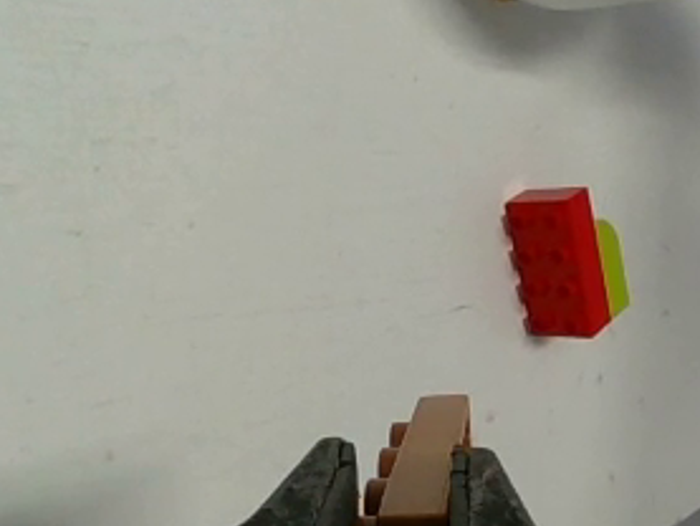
Right or left? Which way must the red lego near <559, 284> be moved for it to appear horizontally centred in the photo?
Left.
Is the measured width of the red lego near <559, 284> below 3 in? (Y/N)
Y.
